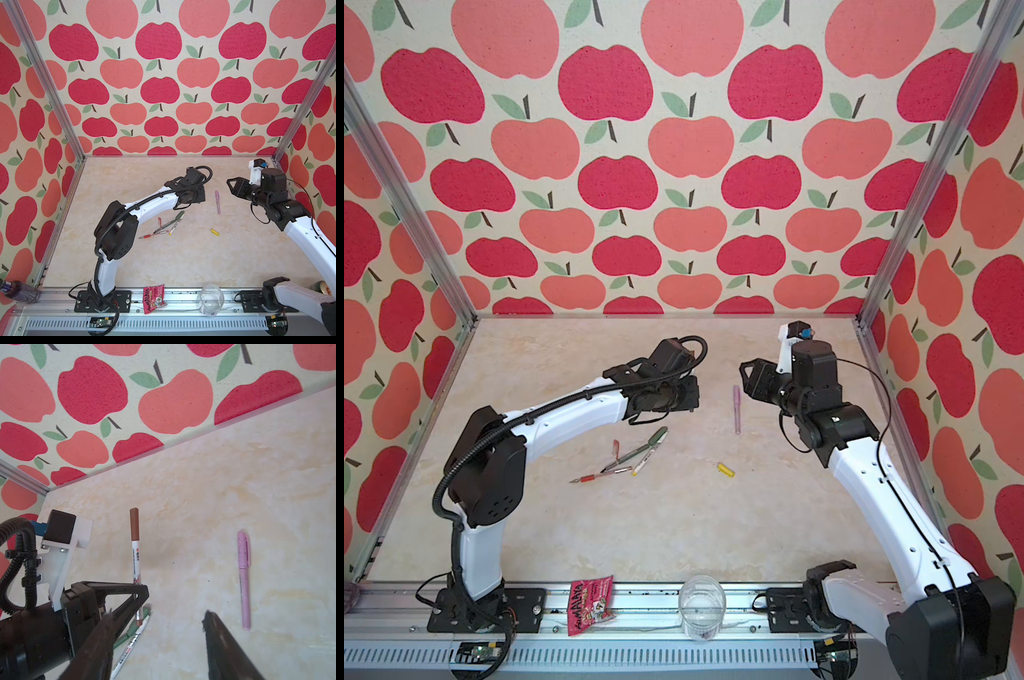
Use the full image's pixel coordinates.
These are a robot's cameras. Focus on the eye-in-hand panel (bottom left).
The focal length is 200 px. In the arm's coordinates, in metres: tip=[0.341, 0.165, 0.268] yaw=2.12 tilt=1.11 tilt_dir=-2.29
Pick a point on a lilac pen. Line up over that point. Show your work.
Lilac pen: at (244, 581)
Spot straight below the gripper: (248, 635)
Error right in the image: about 0.012 m (as if seen from straight overhead; perspective puts the point's pixel left of the landing spot)
Error up in the image: about 0.067 m
Image right, in the arm's axes = (cos(yaw), sin(yaw)) = (cos(2.12), sin(2.12)) = (-0.522, 0.853)
Image up, in the arm's axes = (-sin(yaw), cos(yaw)) = (-0.853, -0.522)
Move = error right * image right + error up * image up = 0.012 * (-0.522, 0.853) + 0.067 * (-0.853, -0.522) = (-0.063, -0.025) m
Goal = tip + move = (0.341, 0.165) + (-0.063, -0.025) = (0.278, 0.140) m
Distance to move = sqrt((-0.063)^2 + (-0.025)^2) = 0.068 m
Lined up already (within 0.02 m)? 0.068 >= 0.02, so no
